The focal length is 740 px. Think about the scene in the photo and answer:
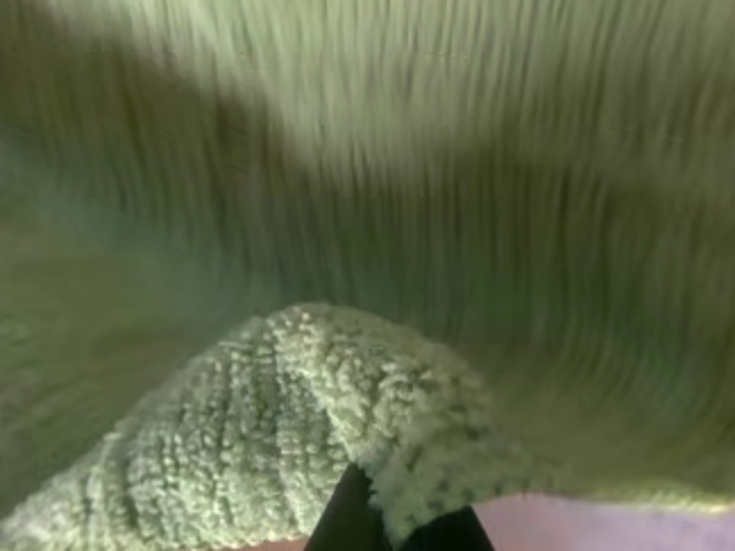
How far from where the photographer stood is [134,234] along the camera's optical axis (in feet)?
0.686

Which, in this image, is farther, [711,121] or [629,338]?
[629,338]

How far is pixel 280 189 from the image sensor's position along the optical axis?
17.5 cm

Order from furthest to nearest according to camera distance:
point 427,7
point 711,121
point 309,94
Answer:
point 309,94, point 427,7, point 711,121

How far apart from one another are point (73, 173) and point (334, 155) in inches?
3.78

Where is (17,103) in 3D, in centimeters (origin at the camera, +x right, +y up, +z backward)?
(-10.6, 5.2, -22.3)

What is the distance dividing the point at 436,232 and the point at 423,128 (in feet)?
0.075

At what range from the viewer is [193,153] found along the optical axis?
0.613ft

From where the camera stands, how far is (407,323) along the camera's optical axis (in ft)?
0.548

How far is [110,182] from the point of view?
20.9 centimetres

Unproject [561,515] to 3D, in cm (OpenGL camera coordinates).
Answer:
(4.4, -5.5, -16.9)

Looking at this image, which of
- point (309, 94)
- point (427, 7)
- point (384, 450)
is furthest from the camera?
point (309, 94)

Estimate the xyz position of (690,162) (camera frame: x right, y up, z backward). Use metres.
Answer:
(0.052, 0.018, -0.115)

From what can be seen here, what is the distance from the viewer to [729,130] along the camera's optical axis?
10.9 cm

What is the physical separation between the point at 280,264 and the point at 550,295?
7.0cm

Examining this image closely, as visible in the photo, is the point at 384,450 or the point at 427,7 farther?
the point at 427,7

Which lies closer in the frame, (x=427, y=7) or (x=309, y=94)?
(x=427, y=7)

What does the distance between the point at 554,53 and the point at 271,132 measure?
0.072 m

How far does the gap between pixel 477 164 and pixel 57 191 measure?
5.43 inches

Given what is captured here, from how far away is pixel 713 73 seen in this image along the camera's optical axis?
0.107m

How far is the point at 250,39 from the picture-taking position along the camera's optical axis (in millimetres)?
160

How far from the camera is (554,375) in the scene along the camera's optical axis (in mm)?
145

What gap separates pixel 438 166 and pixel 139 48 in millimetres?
87
